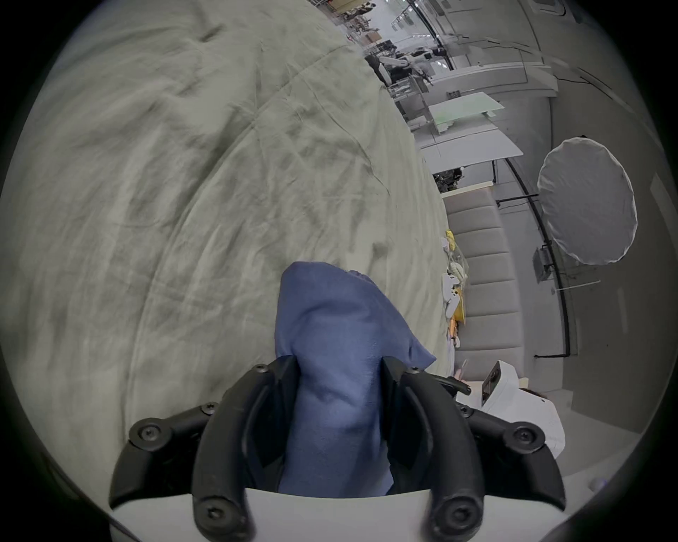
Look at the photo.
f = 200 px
The difference in camera distance, the spot at pixel (411, 161) minus the sheet @ (183, 183), is 46.3 cm.
The difference in camera distance, the spot at pixel (434, 342) minus the spot at pixel (416, 264), is 7.9 cm.
The difference in camera distance, the spot at pixel (451, 123) minus the spot at pixel (446, 360), is 204.7 cm.
The difference in camera distance, the spot at pixel (281, 166) minus the spot at pixel (230, 216), is 3.0 cm.
In the real scene, the spot at pixel (446, 360) and the sheet @ (183, 183) are separated by 75.1 cm, point to point.
